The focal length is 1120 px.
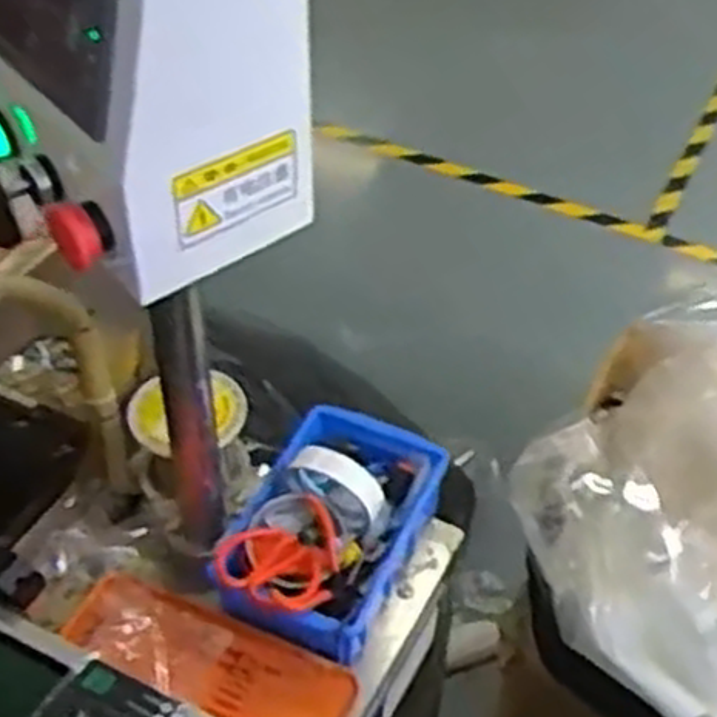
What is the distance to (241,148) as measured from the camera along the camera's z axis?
1.985 feet

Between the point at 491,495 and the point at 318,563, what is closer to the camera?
the point at 318,563

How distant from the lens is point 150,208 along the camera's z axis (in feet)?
1.958

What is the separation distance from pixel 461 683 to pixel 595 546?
59.0cm

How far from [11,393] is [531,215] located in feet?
5.044

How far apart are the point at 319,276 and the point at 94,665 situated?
162.3 centimetres

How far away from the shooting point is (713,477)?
3.814ft

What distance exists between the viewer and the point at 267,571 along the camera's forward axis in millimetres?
894

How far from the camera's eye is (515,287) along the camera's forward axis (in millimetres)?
2338

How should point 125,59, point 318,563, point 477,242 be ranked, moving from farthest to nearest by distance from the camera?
point 477,242, point 318,563, point 125,59

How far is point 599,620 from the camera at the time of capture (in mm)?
1095

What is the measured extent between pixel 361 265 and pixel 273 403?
1.095m

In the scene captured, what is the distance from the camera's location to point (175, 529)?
951 millimetres

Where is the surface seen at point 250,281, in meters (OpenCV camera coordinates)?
(-0.222, -0.160, 2.333)

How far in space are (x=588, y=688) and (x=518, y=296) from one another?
1384 mm

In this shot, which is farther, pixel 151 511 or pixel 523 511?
pixel 523 511

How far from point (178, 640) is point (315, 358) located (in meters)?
0.949

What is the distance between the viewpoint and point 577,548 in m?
1.141

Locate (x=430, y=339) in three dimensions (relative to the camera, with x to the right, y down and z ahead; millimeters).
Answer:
(153, -39, 2371)

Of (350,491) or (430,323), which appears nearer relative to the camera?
(350,491)

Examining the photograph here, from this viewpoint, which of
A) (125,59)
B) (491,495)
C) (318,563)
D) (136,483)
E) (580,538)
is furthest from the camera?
(491,495)

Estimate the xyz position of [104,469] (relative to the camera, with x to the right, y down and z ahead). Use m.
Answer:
(-0.217, 0.094, 0.986)

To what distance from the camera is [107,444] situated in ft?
3.177
